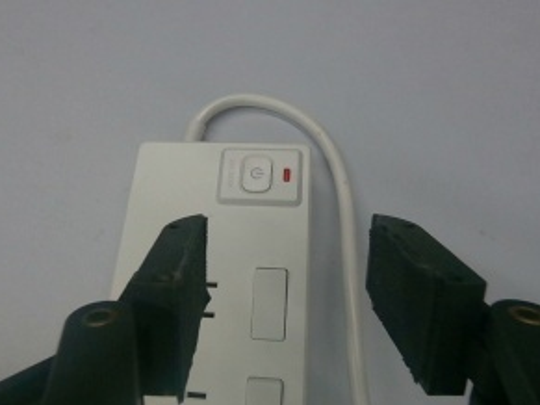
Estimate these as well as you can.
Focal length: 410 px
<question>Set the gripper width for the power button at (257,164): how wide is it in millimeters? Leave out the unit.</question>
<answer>14</answer>
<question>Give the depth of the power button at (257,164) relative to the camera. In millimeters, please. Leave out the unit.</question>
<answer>186</answer>
